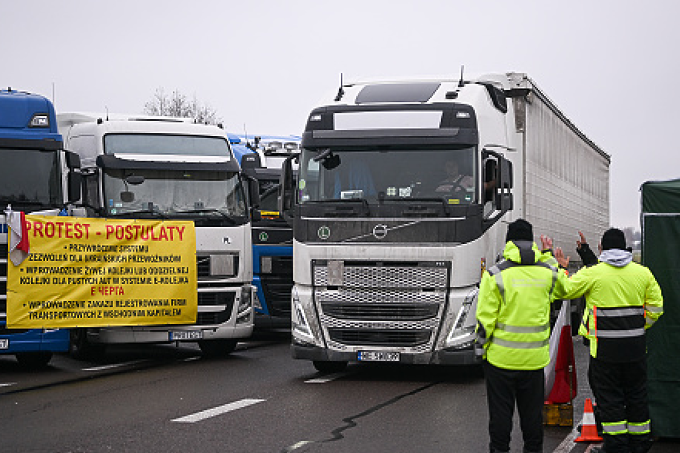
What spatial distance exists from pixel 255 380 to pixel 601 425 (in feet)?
19.7

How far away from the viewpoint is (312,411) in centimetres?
1117

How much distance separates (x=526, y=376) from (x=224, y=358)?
9613mm

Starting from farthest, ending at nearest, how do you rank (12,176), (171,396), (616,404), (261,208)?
1. (261,208)
2. (12,176)
3. (171,396)
4. (616,404)

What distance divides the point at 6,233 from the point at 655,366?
8840mm

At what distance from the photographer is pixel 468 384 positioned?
1350 centimetres

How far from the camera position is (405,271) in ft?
43.8

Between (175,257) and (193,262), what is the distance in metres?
0.29

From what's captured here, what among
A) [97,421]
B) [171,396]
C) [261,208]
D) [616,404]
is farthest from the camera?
[261,208]

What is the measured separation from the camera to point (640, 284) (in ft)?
28.8

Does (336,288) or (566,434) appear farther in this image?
(336,288)

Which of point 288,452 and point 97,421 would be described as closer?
point 288,452

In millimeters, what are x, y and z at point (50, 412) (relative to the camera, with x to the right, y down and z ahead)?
(-2970, 1912, 11142)

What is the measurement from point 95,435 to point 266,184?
10.9 metres

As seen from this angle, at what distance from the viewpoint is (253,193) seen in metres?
16.5

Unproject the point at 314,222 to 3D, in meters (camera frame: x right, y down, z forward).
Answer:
(-0.32, -0.06, 13.79)

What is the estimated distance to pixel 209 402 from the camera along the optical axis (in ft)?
39.1

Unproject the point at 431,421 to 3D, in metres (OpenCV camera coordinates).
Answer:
(0.90, 1.90, 10.54)

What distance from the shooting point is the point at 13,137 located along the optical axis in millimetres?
14790

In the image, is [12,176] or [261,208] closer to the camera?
[12,176]

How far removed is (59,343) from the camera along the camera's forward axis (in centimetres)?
1513

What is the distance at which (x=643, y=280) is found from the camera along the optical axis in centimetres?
879

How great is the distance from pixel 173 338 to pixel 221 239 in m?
1.62
